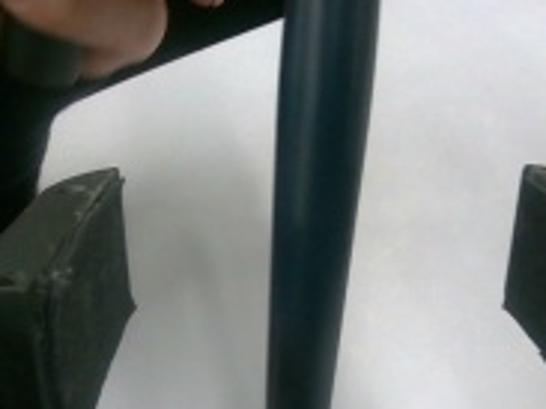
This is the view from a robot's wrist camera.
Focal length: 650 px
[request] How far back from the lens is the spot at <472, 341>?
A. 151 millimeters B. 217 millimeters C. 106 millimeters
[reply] B. 217 millimeters
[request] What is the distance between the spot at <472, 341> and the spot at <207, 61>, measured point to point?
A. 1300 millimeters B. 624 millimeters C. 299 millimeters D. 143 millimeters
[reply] C. 299 millimeters
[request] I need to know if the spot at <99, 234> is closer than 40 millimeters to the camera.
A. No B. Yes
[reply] A. No
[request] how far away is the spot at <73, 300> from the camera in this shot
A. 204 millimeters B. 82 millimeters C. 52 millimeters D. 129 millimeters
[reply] B. 82 millimeters
